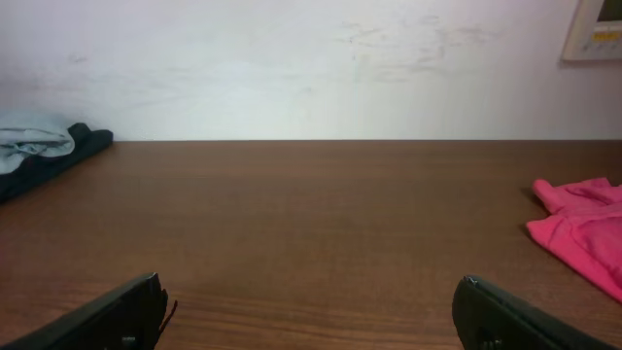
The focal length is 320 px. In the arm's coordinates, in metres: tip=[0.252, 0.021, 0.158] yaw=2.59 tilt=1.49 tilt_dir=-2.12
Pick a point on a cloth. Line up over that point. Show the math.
Cloth: pixel (579, 232)
Going straight down, the gripper lands: below the image
Error right in the image ≈ 0.281 m
Error up in the image ≈ 0.196 m
Image right, in the arm's axes = (cos(yaw), sin(yaw)) = (cos(2.59), sin(2.59)) = (-0.852, 0.524)
Image up, in the arm's axes = (-sin(yaw), cos(yaw)) = (-0.524, -0.852)
Move = error right × image right + error up × image up = 0.281 × (-0.852, 0.524) + 0.196 × (-0.524, -0.852) = (-0.342, -0.020) m
New position = tip + move = (0.252, 0.021) + (-0.342, -0.020) = (-0.090, 0.001) m
Length of the move = √((-0.342)² + (-0.020)²) = 0.343 m
Lined up already (within 0.02 m)? 0.343 ≥ 0.02, so no
